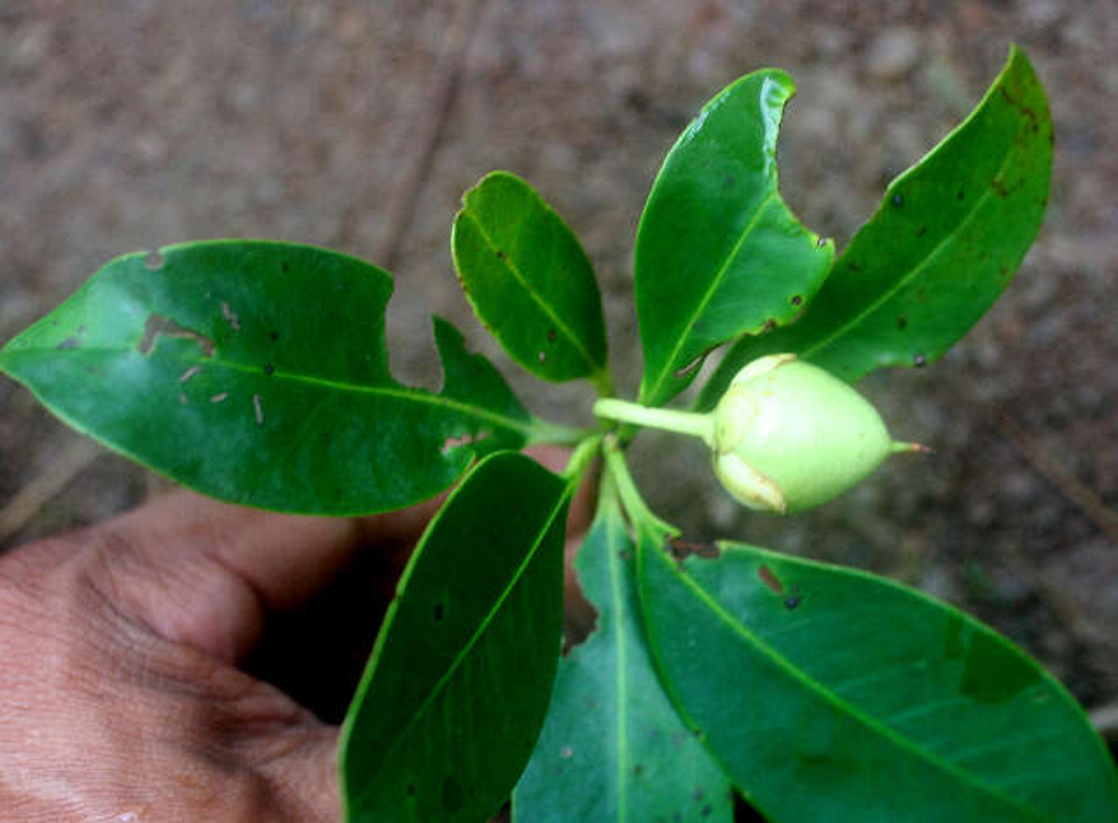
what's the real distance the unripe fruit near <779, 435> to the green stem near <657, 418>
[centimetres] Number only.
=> 2.9
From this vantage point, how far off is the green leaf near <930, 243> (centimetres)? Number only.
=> 26.8
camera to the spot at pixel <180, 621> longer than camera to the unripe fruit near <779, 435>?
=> yes
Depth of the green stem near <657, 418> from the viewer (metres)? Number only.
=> 0.260
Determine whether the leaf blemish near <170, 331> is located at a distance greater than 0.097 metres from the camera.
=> yes
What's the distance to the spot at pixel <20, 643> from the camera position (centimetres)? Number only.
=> 26.9
